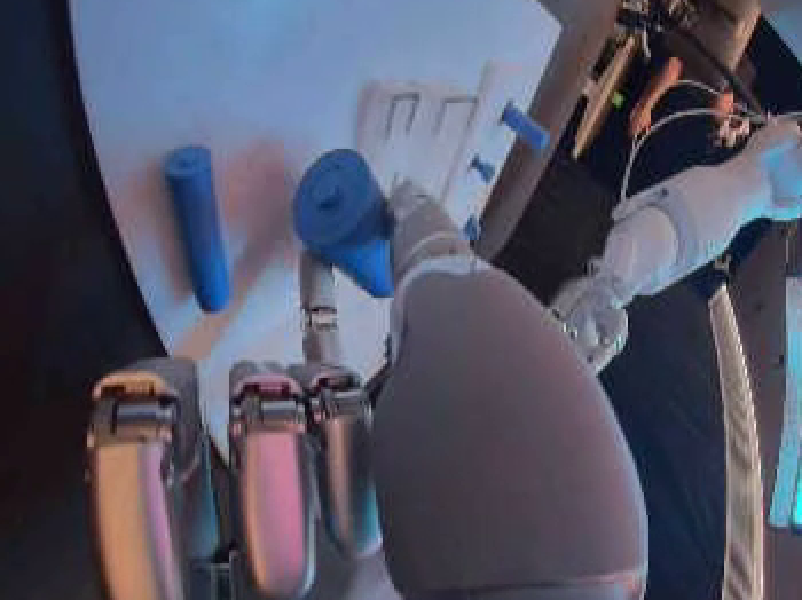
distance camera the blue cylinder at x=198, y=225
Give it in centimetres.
8.5 centimetres, roughly.
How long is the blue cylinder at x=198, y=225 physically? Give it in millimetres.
Estimated 51 millimetres.
